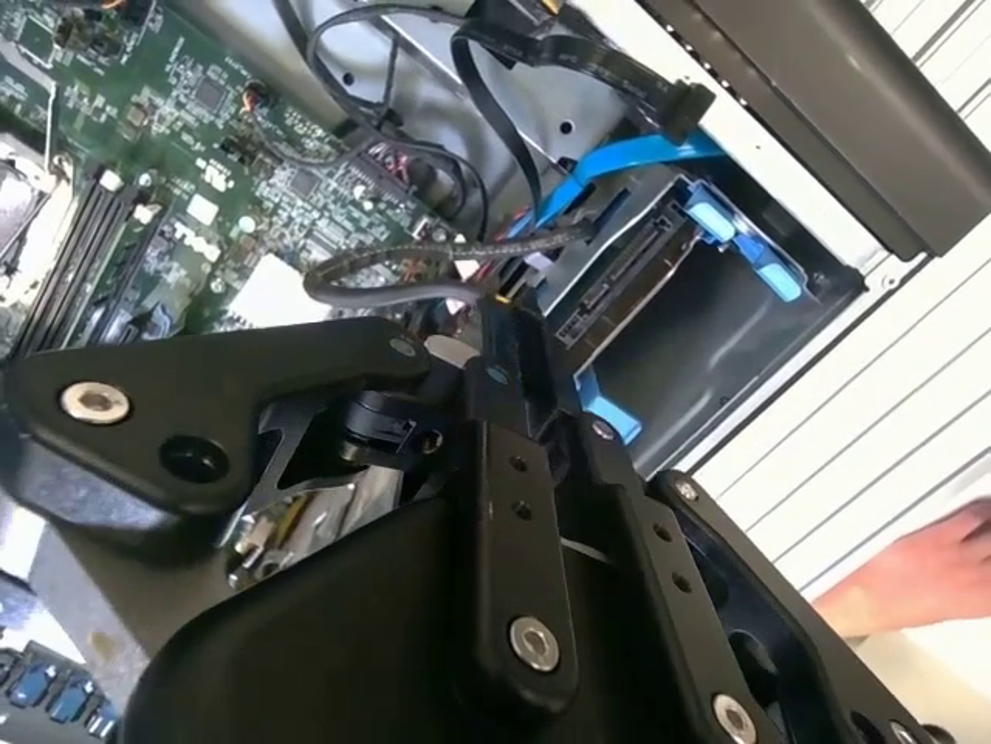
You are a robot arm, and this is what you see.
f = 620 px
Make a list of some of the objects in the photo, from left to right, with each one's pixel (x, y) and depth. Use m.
1. green motherboard: [181, 217]; 0.328 m
2. blue flat cable: [629, 154]; 0.177 m

